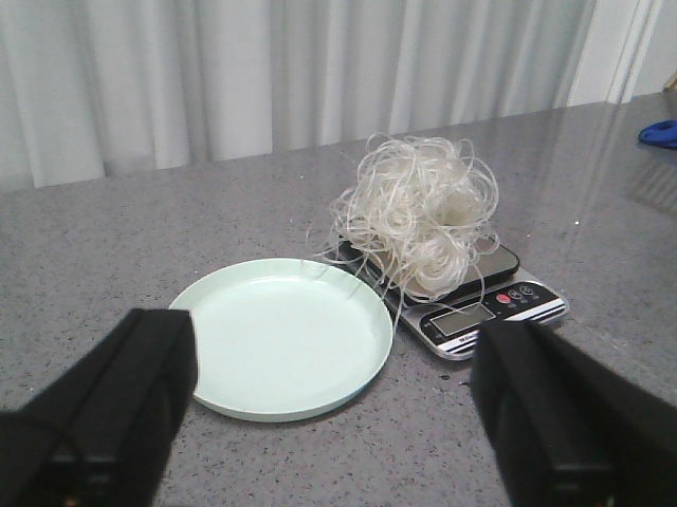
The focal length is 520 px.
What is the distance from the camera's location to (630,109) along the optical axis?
42.59 inches

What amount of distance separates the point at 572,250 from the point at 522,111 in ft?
1.737

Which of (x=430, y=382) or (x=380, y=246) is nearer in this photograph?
(x=430, y=382)

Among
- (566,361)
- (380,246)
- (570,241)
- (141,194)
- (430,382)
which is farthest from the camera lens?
(141,194)

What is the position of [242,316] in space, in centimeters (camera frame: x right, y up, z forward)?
(-8.4, -7.5, 45.0)

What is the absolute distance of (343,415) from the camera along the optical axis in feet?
1.196

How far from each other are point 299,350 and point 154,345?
13.10 inches

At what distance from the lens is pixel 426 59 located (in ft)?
2.868

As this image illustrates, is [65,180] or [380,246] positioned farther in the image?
[65,180]

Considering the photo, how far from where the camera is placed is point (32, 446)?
0.217 ft

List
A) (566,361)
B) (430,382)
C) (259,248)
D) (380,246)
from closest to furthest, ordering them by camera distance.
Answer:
(566,361) → (430,382) → (380,246) → (259,248)

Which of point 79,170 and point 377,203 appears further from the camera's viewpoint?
point 79,170

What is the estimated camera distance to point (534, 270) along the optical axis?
1.776 ft

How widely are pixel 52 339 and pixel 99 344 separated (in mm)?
387

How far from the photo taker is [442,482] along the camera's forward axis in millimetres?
325

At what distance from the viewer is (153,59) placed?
25.41 inches

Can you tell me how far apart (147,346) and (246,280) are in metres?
0.397

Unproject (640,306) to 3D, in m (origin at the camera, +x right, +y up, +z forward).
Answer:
(0.284, -0.073, 0.494)

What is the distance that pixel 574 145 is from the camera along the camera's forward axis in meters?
0.885

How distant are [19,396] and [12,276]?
0.165 meters

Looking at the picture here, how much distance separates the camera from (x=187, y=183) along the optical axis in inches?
27.09

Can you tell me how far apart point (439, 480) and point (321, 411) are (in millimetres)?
86

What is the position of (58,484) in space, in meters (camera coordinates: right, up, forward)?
(-0.036, -0.033, 0.068)
